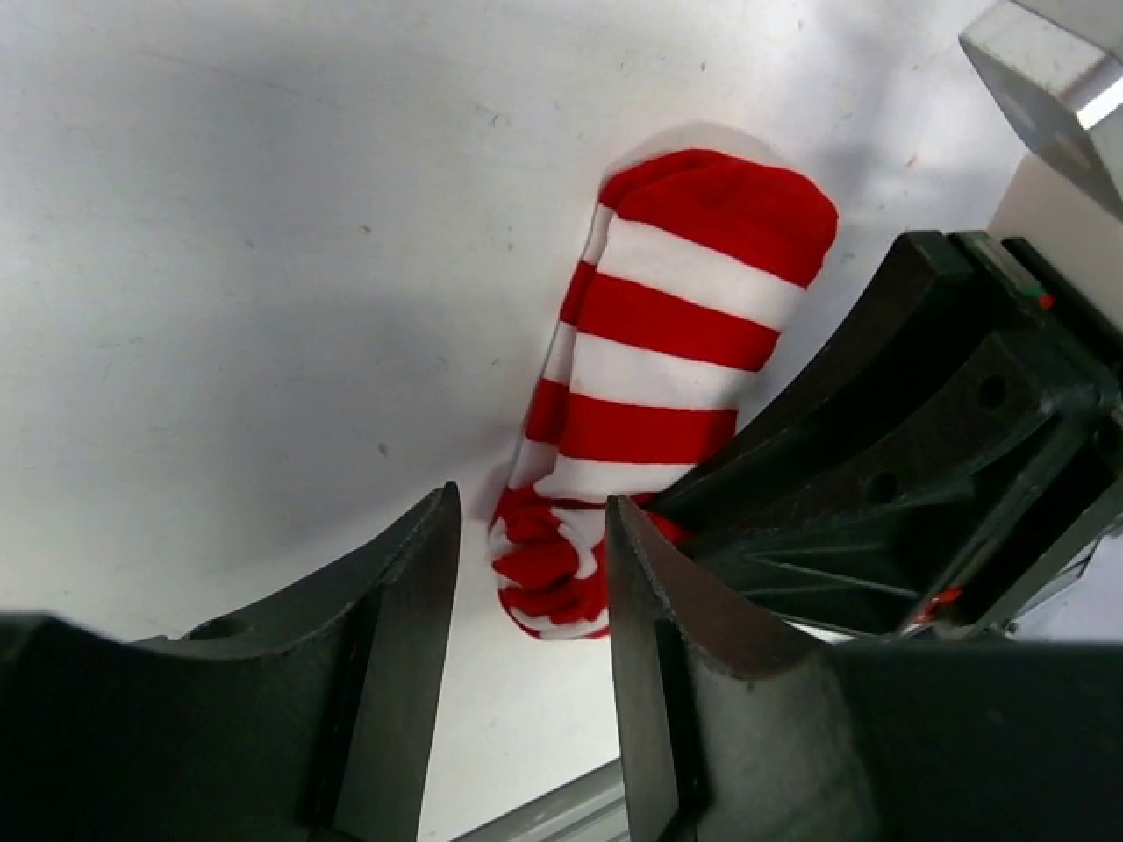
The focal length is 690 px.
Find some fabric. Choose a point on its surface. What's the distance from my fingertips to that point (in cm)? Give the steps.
Where the fingertips would meet: pixel (531, 507), depth: about 14.9 cm
Fabric: pixel (708, 246), depth: about 18.3 cm
Forward = object depth - fingertip depth = 18.3 - 14.9 = 3.4 cm
Right of the fingertips: about 4.6 cm
Down from the fingertips: about -6.6 cm
Straight-line distance = sqrt(forward^2 + right^2 + down^2) = sqrt(3.4^2 + 4.6^2 + (-6.6)^2) = 8.7 cm
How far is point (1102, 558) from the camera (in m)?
0.66
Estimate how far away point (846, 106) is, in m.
0.20
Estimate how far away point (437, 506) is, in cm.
12.9
